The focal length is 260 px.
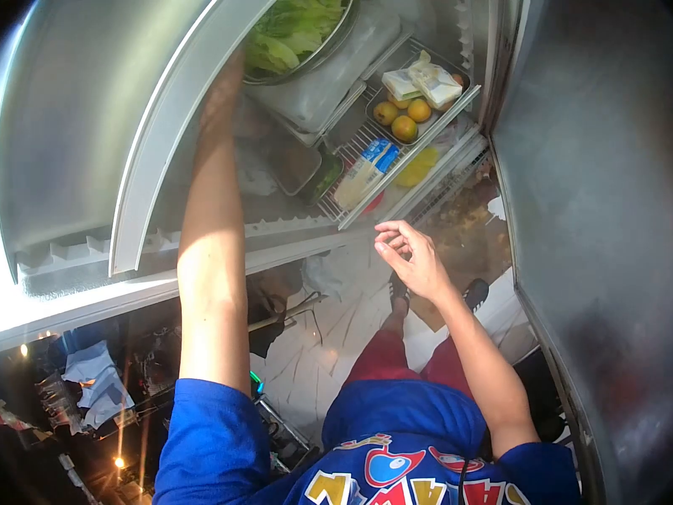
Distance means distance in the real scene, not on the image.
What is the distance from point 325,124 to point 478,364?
480mm

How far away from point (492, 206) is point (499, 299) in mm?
459

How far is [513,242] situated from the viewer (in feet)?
2.389

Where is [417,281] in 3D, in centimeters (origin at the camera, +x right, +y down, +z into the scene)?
(11.4, 4.0, 35.0)

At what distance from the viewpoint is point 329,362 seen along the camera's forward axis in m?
1.587

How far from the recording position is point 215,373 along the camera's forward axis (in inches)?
7.40

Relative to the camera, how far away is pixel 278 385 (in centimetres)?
185.9

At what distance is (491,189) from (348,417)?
1118 mm

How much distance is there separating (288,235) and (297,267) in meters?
1.033

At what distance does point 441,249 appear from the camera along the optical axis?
1182 mm

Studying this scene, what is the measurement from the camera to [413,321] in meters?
1.266

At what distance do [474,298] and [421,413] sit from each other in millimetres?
859

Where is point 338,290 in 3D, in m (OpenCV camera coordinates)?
(0.013, 0.216, 1.461)

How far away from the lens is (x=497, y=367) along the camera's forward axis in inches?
11.46

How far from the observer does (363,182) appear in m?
0.558

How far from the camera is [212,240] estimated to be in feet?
0.815

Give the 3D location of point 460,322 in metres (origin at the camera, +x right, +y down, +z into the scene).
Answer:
(0.173, 0.100, 0.327)
